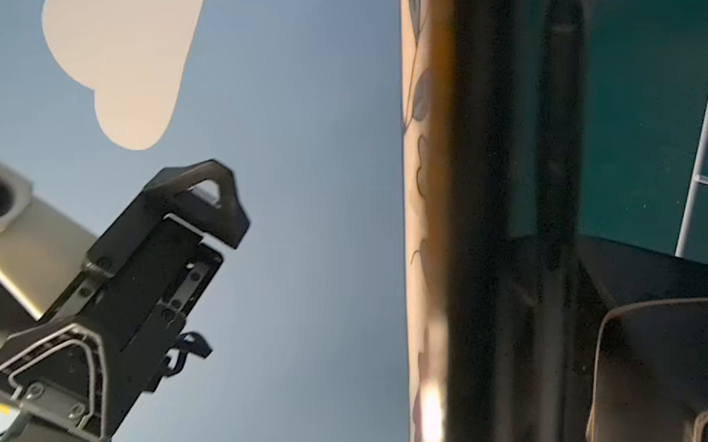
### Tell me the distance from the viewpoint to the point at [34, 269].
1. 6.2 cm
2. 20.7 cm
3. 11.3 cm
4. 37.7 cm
4

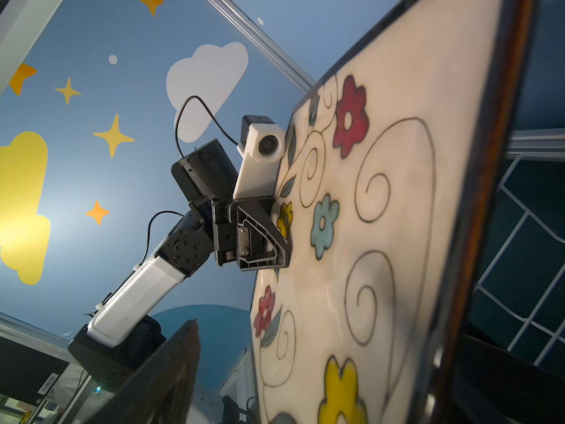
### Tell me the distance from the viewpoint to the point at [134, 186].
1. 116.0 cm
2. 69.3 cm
2

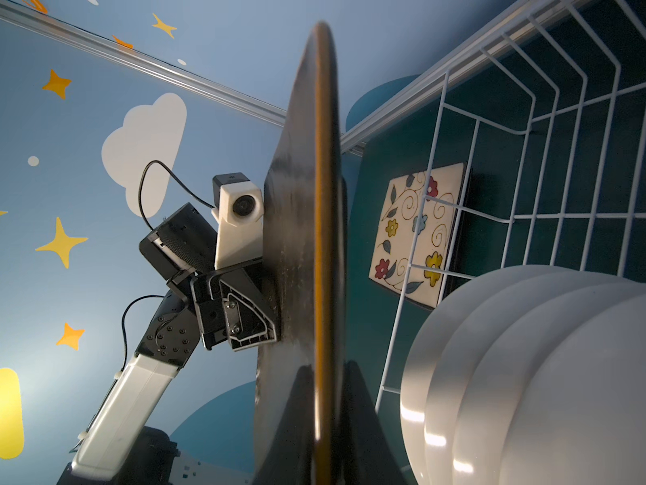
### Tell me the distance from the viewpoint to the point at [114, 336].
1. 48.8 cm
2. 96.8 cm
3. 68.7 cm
3

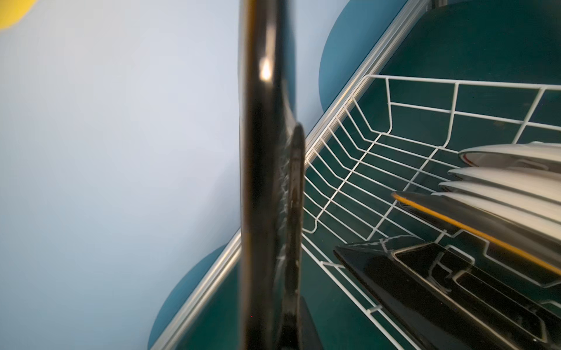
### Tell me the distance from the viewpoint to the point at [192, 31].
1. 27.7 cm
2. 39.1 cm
1

